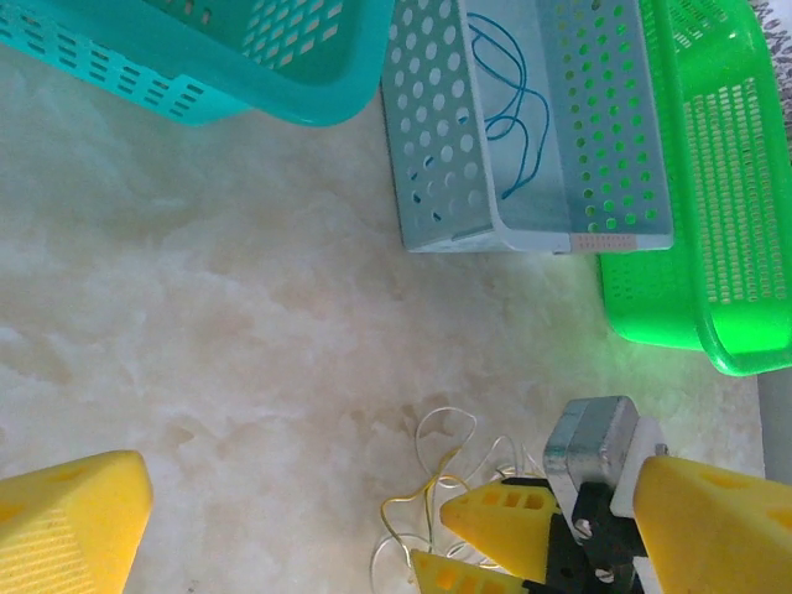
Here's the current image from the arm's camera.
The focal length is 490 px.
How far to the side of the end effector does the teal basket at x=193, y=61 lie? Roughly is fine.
0.06 metres left

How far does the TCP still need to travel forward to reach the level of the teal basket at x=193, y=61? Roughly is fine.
0.08 metres

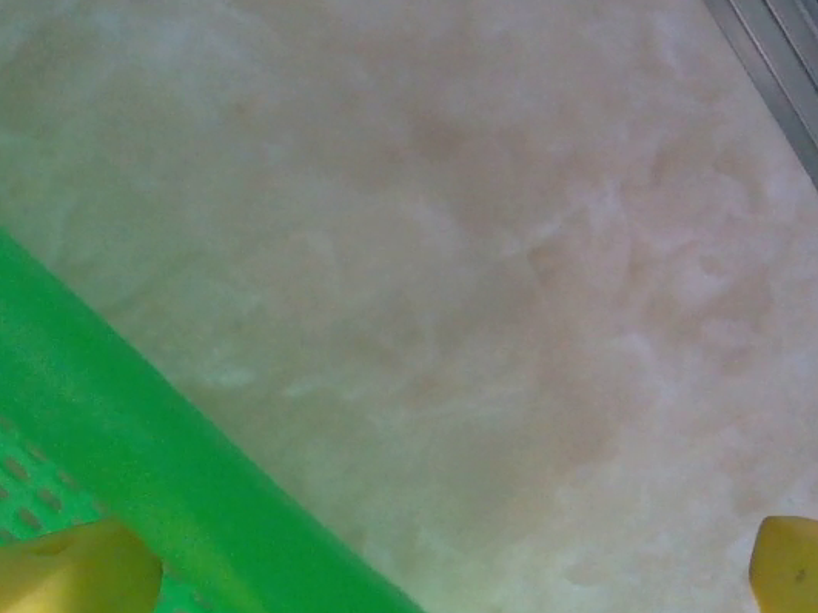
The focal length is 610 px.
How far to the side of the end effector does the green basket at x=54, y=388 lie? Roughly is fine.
0.05 metres left

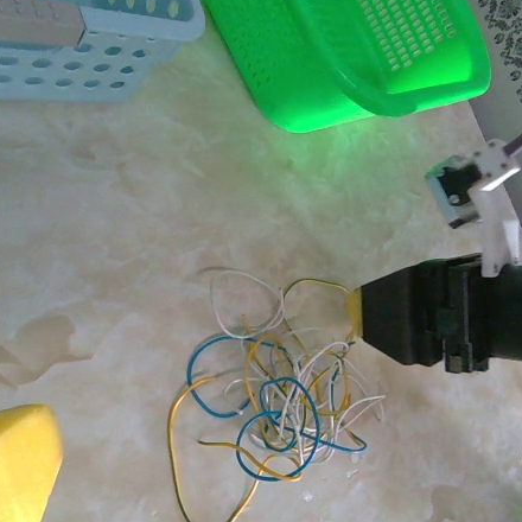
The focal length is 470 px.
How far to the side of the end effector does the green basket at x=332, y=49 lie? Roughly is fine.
0.02 metres right

